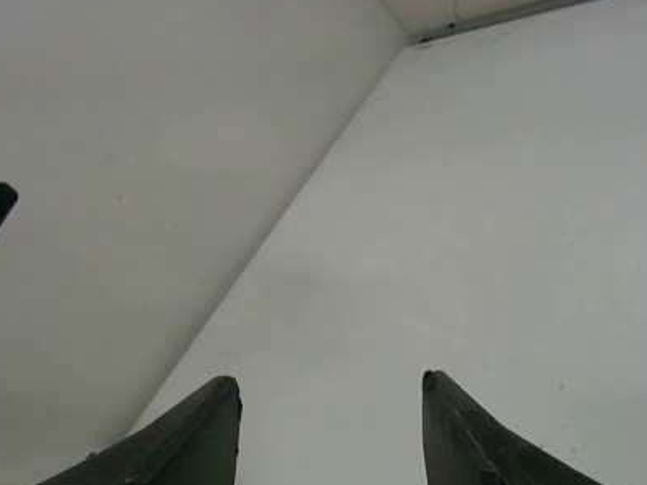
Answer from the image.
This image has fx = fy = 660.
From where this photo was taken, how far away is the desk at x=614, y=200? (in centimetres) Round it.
Around 51 centimetres.

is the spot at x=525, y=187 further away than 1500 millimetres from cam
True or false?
false

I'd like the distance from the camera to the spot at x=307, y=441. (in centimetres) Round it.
Around 56 centimetres.

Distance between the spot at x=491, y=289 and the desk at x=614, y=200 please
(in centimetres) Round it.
My estimate is 12 centimetres.

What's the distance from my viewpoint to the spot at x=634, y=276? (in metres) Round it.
Close to 0.45 metres.

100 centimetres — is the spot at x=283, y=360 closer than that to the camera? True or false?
true

